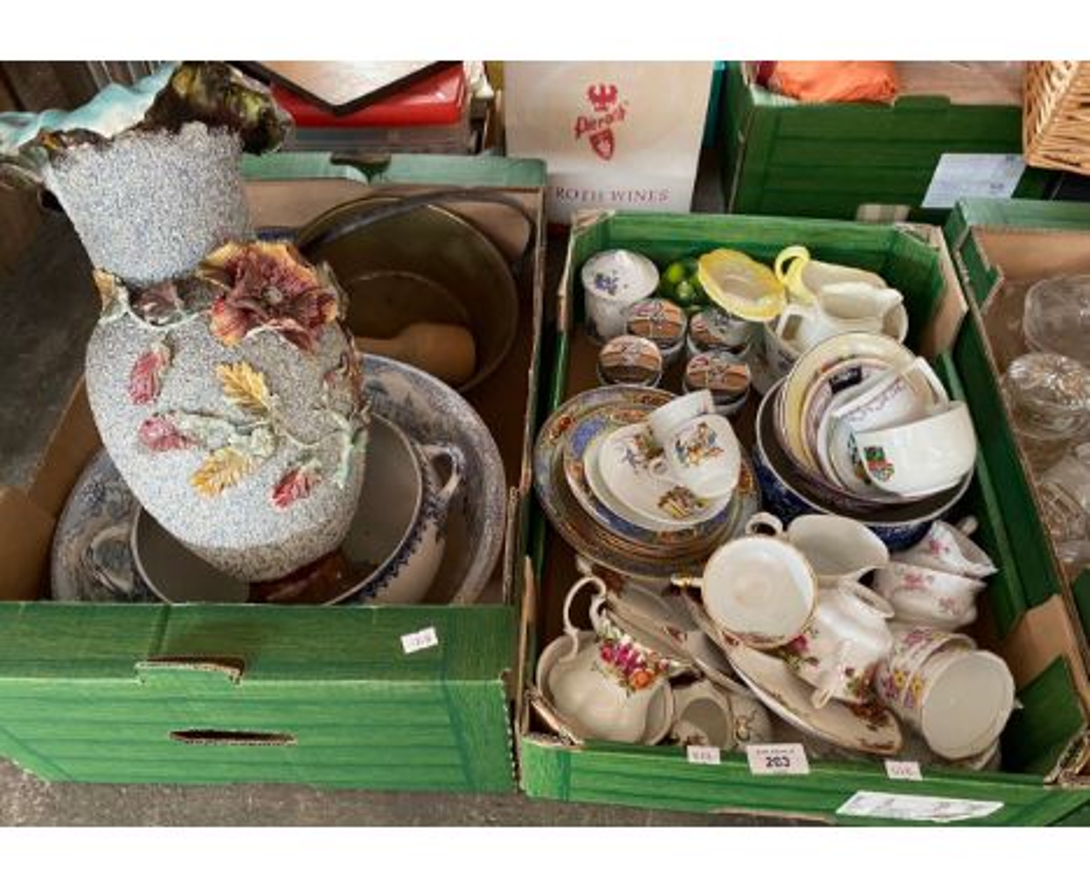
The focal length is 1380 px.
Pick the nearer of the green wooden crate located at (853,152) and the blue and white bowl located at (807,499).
the blue and white bowl
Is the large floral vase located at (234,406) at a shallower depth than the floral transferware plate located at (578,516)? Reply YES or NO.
YES
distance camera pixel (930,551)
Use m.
1.32 meters
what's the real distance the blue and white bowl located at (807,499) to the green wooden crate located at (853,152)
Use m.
0.60 meters
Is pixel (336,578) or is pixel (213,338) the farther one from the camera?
pixel (336,578)
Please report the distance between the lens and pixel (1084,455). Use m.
1.45 meters
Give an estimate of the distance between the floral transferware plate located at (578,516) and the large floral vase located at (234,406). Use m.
0.40 meters
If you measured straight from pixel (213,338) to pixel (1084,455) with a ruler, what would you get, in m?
0.90 meters
